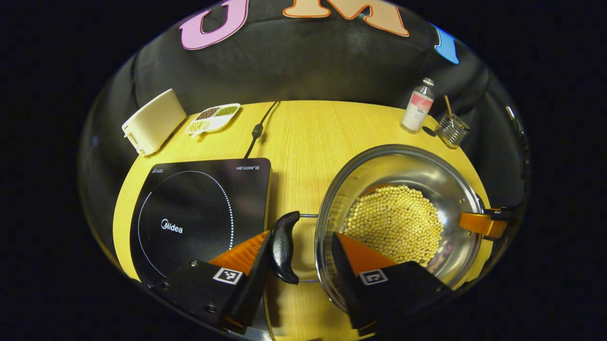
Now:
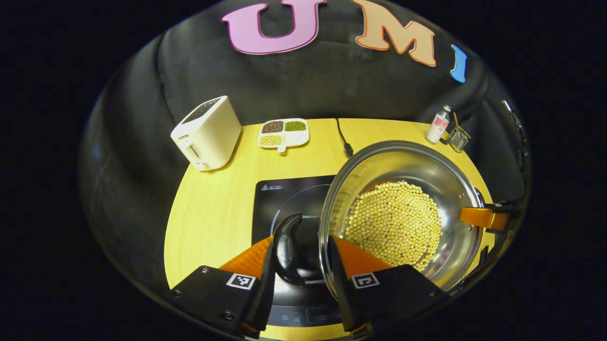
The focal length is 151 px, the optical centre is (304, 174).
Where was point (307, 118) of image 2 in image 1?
[246, 103]
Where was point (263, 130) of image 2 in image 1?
[198, 117]
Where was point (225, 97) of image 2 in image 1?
[170, 90]
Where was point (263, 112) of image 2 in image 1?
[206, 100]
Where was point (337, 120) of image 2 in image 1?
[278, 103]
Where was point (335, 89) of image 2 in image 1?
[271, 69]
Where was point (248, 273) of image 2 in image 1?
on the gripper
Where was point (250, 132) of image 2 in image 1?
[192, 120]
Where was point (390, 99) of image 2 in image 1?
[348, 75]
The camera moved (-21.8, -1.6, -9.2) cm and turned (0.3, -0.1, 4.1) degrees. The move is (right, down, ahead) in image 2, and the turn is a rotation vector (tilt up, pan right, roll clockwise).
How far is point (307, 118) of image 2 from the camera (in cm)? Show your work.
Match in image 1: (246, 103)
Lens distortion: too large to triangulate
Estimated depth: about 52.5 cm
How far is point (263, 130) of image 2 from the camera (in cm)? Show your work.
Match in image 1: (198, 117)
Lens distortion: too large to triangulate
Estimated depth: about 46.2 cm
